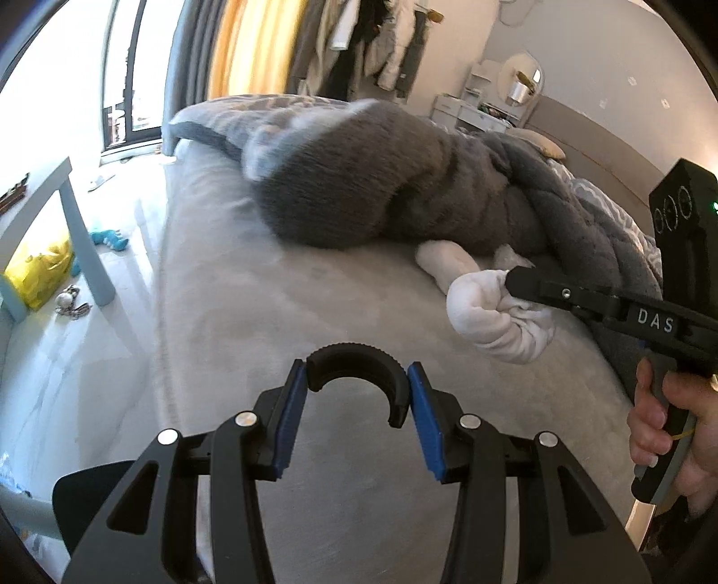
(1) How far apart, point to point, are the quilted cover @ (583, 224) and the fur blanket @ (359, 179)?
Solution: Roughly 12.8 inches.
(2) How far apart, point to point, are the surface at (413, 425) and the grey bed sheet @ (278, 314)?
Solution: Roughly 4.5 inches.
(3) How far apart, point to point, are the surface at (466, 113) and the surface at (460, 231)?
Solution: Roughly 83.8 inches.
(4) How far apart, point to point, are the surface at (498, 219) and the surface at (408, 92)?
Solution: Roughly 71.0 inches.
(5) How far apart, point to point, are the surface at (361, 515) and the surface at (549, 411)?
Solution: Roughly 7.1 inches.
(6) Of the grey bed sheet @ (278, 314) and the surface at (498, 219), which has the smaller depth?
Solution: The grey bed sheet @ (278, 314) is nearer the lens.
